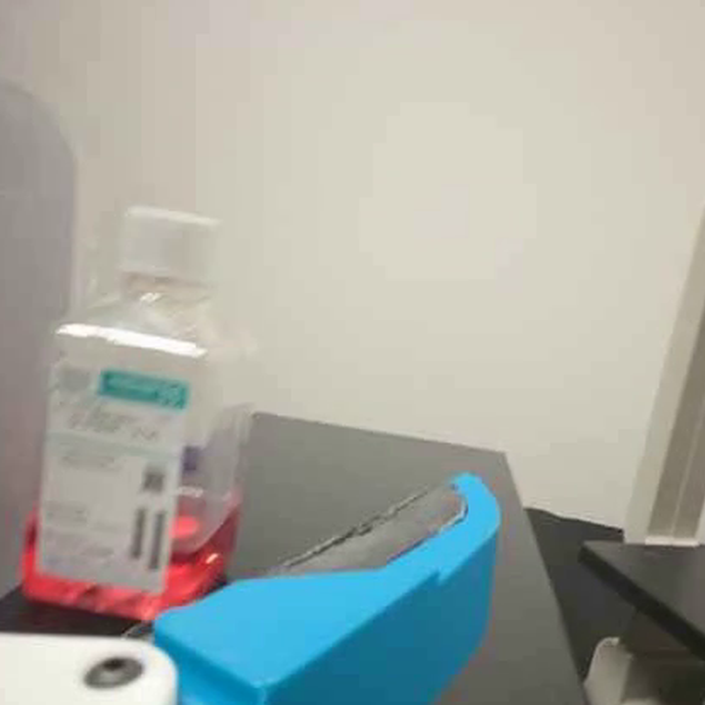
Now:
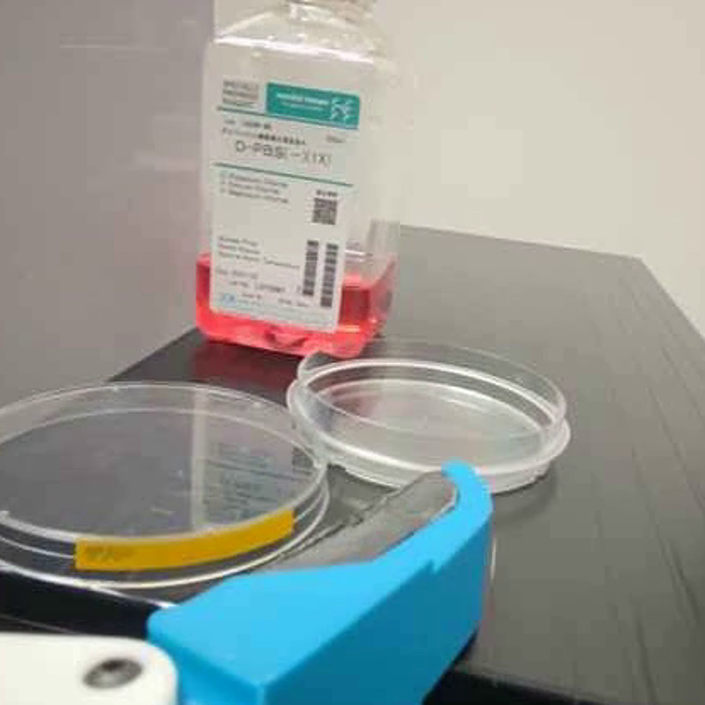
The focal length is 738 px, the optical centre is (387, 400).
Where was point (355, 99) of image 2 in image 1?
[184, 384]
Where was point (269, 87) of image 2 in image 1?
[104, 373]
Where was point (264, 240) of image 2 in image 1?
[93, 508]
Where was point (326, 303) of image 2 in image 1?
[153, 566]
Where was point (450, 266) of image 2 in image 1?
[315, 476]
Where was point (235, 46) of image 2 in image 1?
[74, 337]
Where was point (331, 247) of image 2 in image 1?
[159, 514]
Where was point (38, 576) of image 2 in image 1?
out of view
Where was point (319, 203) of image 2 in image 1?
[148, 474]
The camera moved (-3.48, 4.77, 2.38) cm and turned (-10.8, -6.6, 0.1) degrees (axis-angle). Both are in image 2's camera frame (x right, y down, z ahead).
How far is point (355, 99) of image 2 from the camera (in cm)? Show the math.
Match in image 1: (184, 384)
Lens distortion: small
Corrected for the turn = (184, 384) rotated by (10.8, 6.6, -0.1) degrees = (270, 245)
Shift in y = 245 − 99 = 146 px
Pixels from centre = 245 − 400 = -155 px
Depth = (focal length × move down − pixels from centre × move ahead) / shift = (738 × 4.77 − (-155) × 2.38) / 146 = (3520.26 − (-368.9)) / 146 = 3889.16 / 146 = 26.6 cm
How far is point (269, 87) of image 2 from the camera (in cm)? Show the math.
Match in image 1: (104, 373)
Lens distortion: small
Corrected for the turn = (104, 373) rotated by (10.8, 6.6, -0.1) degrees = (192, 235)
Shift in y = 235 − 87 = 148 px
Pixels from centre = 235 − 400 = -165 px
Depth = (focal length × move down − pixels from centre × move ahead) / shift = (738 × 4.77 − (-165) × 2.38) / 148 = (3520.26 − (-392.7)) / 148 = 3912.96 / 148 = 26.4 cm
